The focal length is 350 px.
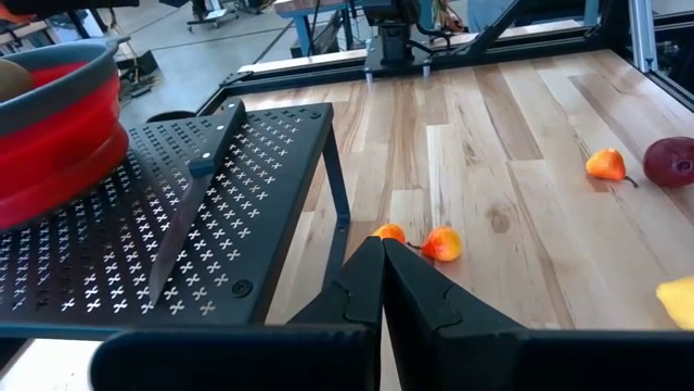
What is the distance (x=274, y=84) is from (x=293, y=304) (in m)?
0.544

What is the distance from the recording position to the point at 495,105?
0.522 metres

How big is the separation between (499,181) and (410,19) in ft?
1.229

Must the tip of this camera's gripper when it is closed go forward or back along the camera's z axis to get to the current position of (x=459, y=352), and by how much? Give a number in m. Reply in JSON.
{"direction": "back", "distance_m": 0.061}

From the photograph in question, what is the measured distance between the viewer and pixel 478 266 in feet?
1.017

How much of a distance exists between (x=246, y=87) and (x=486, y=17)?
164.1 cm

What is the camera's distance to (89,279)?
0.179 meters

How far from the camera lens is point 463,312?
0.203 ft

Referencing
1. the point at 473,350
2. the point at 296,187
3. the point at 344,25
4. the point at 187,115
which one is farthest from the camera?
the point at 344,25

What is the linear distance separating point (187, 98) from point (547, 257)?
11.130ft

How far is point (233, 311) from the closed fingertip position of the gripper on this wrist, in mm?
79

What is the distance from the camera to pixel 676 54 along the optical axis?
0.584 metres

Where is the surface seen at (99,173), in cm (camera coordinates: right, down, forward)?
(-17.6, -1.8, 24.5)

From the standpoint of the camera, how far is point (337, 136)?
533 millimetres

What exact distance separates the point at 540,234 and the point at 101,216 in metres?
0.353

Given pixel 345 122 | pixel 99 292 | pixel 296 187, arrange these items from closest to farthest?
pixel 99 292
pixel 296 187
pixel 345 122

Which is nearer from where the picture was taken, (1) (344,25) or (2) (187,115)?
(2) (187,115)

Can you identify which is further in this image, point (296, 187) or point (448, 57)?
point (448, 57)

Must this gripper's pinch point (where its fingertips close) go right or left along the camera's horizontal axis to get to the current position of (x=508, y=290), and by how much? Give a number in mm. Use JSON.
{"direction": "right", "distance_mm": 120}

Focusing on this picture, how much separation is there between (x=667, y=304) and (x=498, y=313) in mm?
261

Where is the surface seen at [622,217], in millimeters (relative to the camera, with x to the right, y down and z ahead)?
(254, 17, 323)

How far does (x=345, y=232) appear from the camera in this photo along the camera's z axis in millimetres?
368

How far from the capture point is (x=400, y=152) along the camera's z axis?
46.9 cm

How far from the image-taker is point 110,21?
426.6 centimetres

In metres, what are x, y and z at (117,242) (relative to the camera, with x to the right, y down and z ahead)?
(-0.132, 0.025, 0.199)

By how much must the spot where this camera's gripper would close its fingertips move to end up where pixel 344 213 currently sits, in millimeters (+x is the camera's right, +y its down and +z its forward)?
(-16, -4, 271)

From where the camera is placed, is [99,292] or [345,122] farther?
[345,122]
